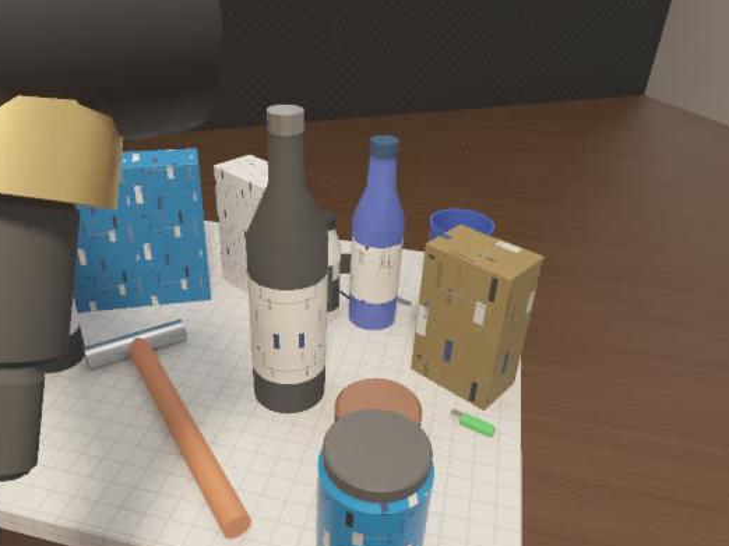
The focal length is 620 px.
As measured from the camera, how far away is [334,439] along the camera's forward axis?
17.31 inches

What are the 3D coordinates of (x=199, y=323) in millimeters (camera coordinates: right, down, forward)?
(-204, 62, 751)

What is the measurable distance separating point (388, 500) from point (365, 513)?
0.061 ft

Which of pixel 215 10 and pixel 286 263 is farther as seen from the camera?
pixel 286 263

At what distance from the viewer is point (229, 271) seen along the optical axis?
0.822 m

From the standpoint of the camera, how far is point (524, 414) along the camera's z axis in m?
1.540

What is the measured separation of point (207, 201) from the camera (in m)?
2.507

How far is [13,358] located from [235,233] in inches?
22.28

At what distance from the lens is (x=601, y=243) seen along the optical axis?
7.739ft

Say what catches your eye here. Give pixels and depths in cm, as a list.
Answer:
- jar (373, 500): 40.9 cm
- bottle (377, 242): 69.5 cm
- hammer (176, 416): 57.8 cm
- plug (472, 422): 61.7 cm

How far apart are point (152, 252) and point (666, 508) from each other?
1.186 m

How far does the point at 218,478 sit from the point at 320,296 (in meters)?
0.183

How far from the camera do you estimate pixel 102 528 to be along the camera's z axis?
1.634ft

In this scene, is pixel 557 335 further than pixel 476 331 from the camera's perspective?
Yes

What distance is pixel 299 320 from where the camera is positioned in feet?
1.866

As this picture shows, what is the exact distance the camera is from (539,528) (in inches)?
49.39

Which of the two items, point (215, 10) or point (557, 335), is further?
point (557, 335)

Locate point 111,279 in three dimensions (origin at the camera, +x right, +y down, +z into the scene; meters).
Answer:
(-0.311, 0.009, 0.743)
